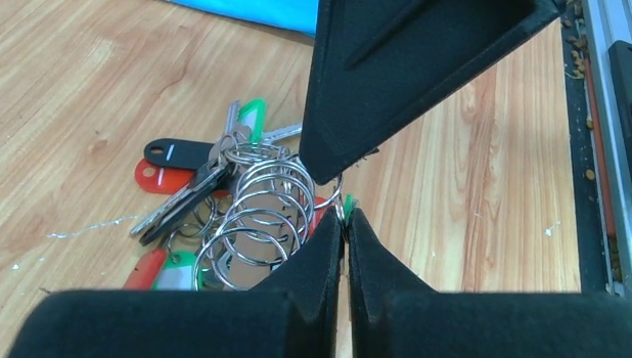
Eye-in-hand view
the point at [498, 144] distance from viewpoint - 0.276 m
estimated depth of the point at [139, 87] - 0.246 m
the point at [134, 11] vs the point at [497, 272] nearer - The point at [497, 272]
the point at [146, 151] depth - 0.220 m
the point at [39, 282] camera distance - 0.187 m
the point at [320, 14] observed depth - 0.122 m
